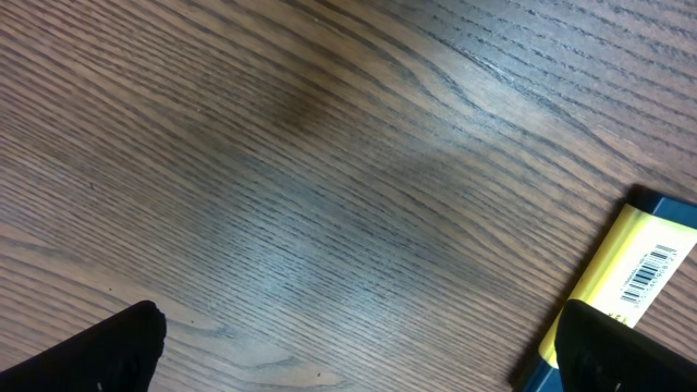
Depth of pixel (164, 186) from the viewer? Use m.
Approximately 0.159 meters
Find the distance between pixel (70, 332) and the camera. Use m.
Approximately 0.194 meters
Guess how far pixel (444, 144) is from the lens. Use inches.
Approximately 5.6 inches
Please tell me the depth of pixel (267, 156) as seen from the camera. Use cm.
Approximately 15.0 centimeters
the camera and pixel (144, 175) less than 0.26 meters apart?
Yes
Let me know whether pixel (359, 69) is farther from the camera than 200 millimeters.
No
